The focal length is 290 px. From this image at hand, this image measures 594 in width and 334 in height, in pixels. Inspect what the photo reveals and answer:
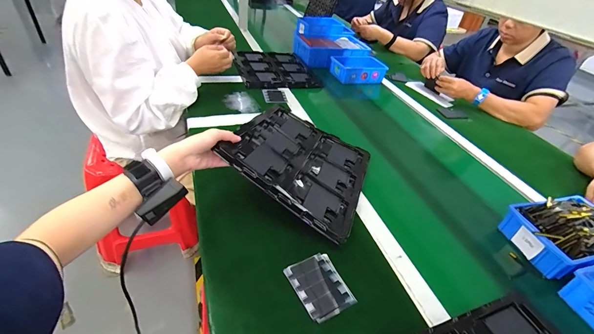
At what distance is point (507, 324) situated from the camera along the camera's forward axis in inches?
17.51

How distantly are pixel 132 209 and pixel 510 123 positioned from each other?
3.898 feet

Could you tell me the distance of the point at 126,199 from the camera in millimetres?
427

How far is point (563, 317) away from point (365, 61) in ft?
3.438

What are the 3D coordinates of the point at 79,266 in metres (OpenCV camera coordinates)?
(-0.877, 0.401, 1.178)

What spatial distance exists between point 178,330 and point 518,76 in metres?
1.635

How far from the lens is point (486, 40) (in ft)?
4.207

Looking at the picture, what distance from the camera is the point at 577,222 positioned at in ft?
1.816

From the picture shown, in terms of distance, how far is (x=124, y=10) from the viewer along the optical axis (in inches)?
27.66

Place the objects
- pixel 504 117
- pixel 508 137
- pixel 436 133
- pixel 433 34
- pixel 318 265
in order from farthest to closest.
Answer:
1. pixel 433 34
2. pixel 436 133
3. pixel 504 117
4. pixel 508 137
5. pixel 318 265

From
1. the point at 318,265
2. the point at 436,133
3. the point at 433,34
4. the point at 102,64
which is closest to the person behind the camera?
the point at 318,265

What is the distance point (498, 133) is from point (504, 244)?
0.515 m

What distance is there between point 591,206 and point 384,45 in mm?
1256

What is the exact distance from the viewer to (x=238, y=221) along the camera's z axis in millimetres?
546

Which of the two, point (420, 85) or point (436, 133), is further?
point (436, 133)

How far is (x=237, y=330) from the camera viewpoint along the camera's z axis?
397 mm

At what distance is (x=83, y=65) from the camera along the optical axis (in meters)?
0.717

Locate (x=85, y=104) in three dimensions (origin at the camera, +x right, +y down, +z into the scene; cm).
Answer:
(-63.9, -18.8, 88.1)

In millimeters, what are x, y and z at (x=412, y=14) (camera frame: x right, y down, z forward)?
(651, -858, 1647)

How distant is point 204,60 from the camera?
0.855 m

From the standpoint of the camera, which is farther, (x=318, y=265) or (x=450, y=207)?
(x=450, y=207)

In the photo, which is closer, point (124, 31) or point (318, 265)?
point (318, 265)

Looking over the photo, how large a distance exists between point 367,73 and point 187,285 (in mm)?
1134
